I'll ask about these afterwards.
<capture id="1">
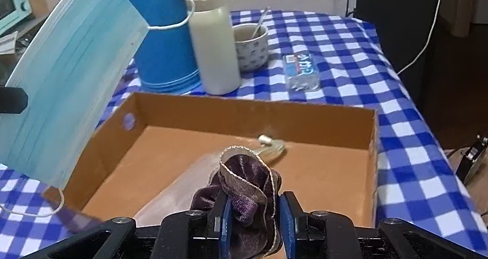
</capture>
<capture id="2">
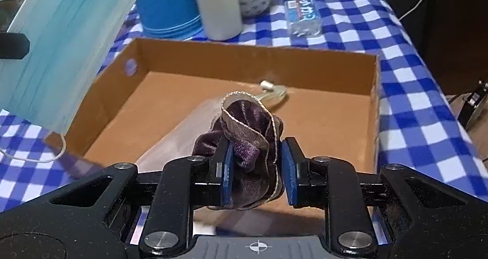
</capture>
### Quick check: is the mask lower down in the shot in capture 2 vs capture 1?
no

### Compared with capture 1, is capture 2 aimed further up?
no

